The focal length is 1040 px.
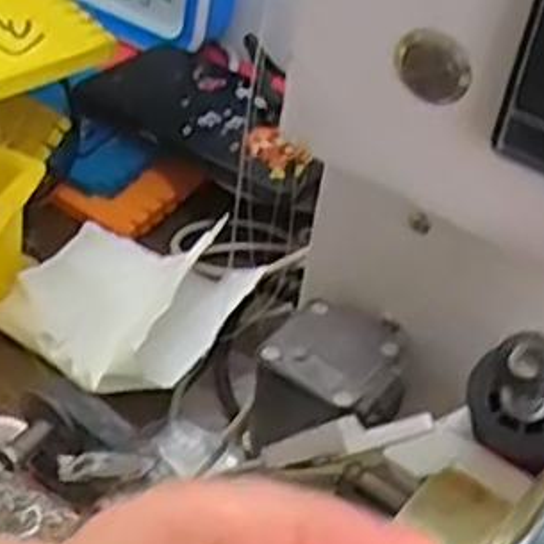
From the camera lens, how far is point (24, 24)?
0.527 m

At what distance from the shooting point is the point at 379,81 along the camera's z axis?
296 millimetres

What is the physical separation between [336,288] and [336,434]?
0.436 feet

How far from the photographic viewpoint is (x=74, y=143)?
57.9 centimetres

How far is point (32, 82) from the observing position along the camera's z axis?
1.674 ft

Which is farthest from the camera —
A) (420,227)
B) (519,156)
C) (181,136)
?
(181,136)

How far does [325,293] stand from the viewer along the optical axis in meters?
0.398

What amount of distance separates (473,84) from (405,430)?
0.092 metres

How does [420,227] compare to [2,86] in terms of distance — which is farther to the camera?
[2,86]

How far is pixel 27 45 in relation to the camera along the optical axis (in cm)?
51.8

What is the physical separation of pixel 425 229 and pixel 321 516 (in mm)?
221

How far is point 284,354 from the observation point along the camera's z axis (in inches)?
14.77

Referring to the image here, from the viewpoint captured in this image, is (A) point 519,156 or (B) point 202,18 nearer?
(A) point 519,156

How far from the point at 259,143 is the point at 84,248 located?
110 millimetres

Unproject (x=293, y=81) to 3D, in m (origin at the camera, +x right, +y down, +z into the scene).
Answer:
(0.006, -0.057, 0.313)

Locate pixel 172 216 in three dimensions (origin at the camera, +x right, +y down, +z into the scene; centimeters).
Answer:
(-5.7, -3.1, 58.7)

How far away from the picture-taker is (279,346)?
37.8 centimetres

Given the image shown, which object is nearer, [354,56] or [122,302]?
[354,56]

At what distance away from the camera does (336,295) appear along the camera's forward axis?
39.7cm

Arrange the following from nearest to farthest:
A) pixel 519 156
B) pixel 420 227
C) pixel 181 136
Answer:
pixel 519 156
pixel 420 227
pixel 181 136

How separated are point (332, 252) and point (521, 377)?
169mm

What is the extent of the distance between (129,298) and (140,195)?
8.6cm

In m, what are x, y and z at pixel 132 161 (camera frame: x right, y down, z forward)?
(-0.079, -0.062, 0.581)
